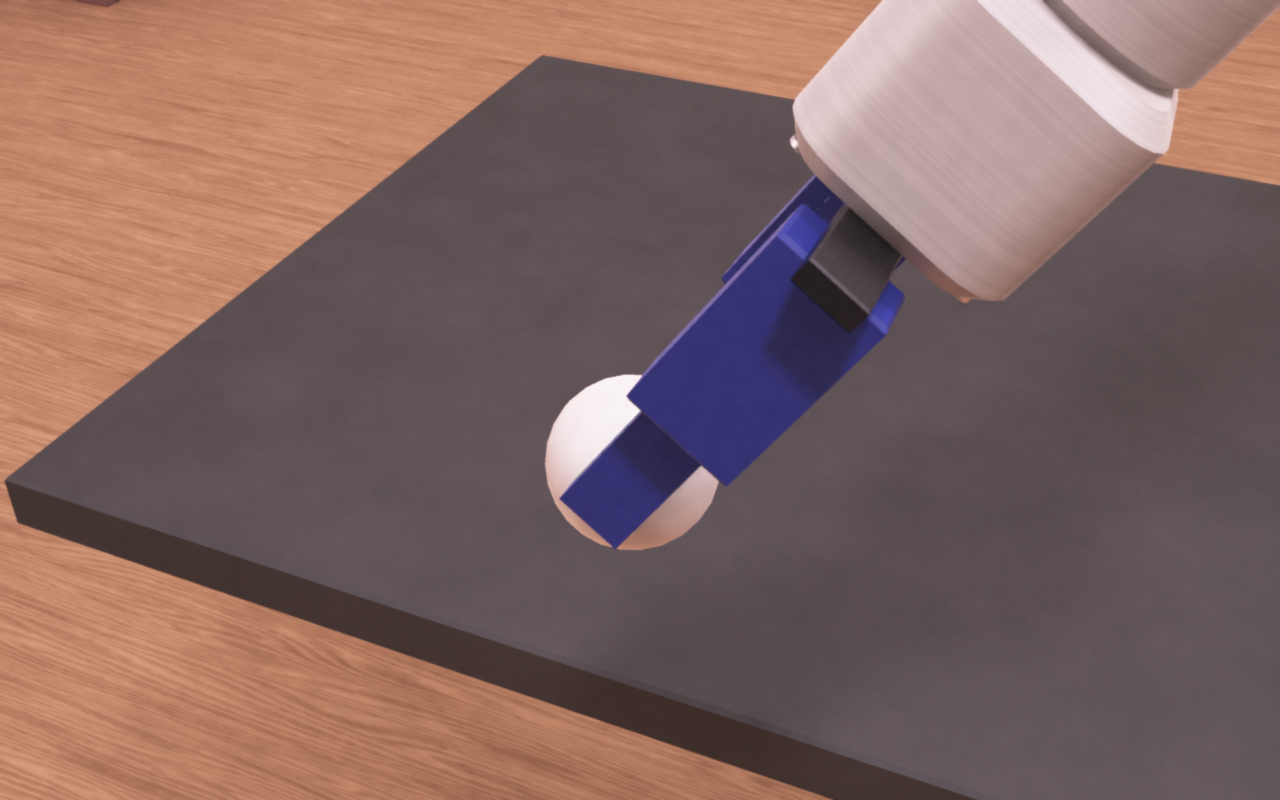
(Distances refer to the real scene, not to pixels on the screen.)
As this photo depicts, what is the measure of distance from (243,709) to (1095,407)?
3.369ft

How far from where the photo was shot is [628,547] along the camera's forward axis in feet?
1.170

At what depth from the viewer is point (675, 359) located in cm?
30.1

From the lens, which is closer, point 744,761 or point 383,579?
point 744,761

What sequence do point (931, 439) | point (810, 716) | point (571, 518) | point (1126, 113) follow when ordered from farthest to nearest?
point (931, 439) > point (810, 716) > point (571, 518) > point (1126, 113)

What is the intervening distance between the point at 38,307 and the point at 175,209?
299 mm

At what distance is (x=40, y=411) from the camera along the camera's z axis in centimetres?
196.2

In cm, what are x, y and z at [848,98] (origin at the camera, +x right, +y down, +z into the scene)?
(3.7, -5.3, 28.0)

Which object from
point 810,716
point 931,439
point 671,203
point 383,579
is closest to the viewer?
point 810,716

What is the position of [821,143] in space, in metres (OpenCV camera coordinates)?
(0.032, -0.046, 0.284)

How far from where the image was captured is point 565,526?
0.708 metres

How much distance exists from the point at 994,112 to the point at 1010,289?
0.036 m

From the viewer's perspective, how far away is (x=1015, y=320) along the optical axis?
84.0 centimetres

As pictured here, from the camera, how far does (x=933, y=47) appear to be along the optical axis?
0.884ft

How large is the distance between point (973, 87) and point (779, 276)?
4.7 centimetres

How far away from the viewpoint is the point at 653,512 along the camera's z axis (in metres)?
0.346

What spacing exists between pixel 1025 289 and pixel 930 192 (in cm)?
60.6

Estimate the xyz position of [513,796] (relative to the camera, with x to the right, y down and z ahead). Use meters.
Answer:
(-0.116, 0.362, 1.454)

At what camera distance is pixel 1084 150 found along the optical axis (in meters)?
0.268

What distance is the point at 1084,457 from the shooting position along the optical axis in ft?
2.437

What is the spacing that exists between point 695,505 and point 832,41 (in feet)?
8.584

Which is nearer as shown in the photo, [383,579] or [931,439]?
[383,579]

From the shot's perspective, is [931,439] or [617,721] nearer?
[617,721]
